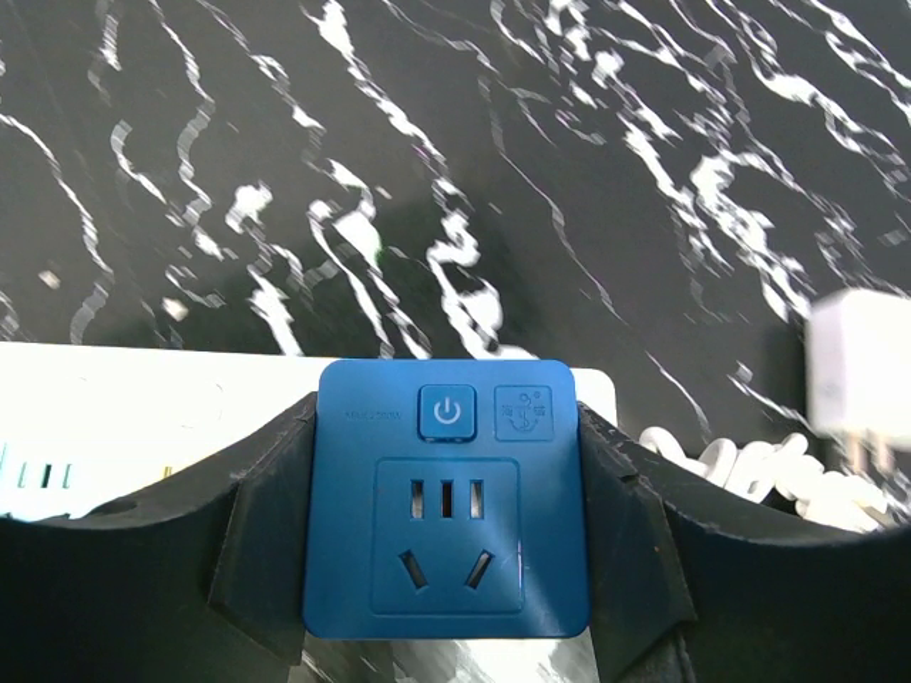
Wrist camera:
### Putting the royal-blue plug and the white power strip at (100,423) in a lunchbox without changing their sideways order in the image, on which side does the royal-blue plug end up: right or left?
Right

### From the camera's view, can you rule out the white power strip being to the right of the royal-blue plug?
Yes

### Suppose the picture is drawn on a screen starting at its top row. Which shows up first, the white power strip or the royal-blue plug?
The white power strip

### Does `assert z(the royal-blue plug) >= z(the white power strip)` pass, with z the distance along the camera's optical axis?
No

### Does the royal-blue plug fail to be nearer the lens than the white power strip?
No

